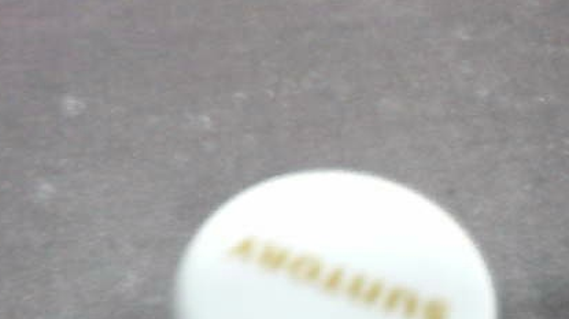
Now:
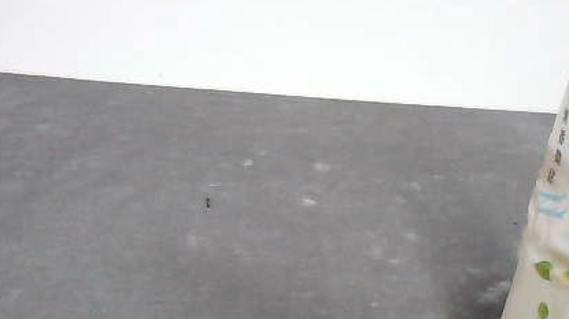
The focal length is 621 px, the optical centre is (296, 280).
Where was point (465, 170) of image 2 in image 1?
[281, 77]
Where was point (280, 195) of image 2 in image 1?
[6, 187]
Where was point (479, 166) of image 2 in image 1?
[301, 65]
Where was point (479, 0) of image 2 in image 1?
out of view
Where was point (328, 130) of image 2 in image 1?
[97, 21]
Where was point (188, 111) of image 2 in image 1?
out of view
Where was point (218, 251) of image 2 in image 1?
out of view
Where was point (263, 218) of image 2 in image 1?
out of view
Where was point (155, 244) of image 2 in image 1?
out of view
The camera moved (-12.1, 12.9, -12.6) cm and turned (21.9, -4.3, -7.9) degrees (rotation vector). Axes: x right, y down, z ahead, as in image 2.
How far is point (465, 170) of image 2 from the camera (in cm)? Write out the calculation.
Same point in image 1: (281, 77)
Lens distortion: small
Corrected for the turn = (281, 77) rotated by (-21.9, 4.3, 7.9) degrees = (338, 323)
Shift in y = 323 - 170 = 153 px
Pixels from centre = 323 - 280 = 43 px
Depth = (focal length * move down - pixels from centre * move ahead) / shift = (621 * 12.9 - 43 * (-12.6)) / 153 = (8010.9 - (-541.8)) / 153 = 8552.7 / 153 = 55.9 cm
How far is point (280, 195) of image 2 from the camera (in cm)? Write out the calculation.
Same point in image 1: (6, 187)
Lens distortion: small
Corrected for the turn = (6, 187) rotated by (-21.9, 4.3, 7.9) degrees = (59, 391)
Shift in x = 59 - 280 = -221 px
Pixels from centre = 59 - 296 = -237 px
Depth = (focal length * move right - pixels from centre * move ahead) / shift = (621 * (-12.1) - (-237) * (-12.6)) / (-221) = (-7514.1 - 2986.2) / (-221) = -10500.3 / (-221) = 47.5 cm
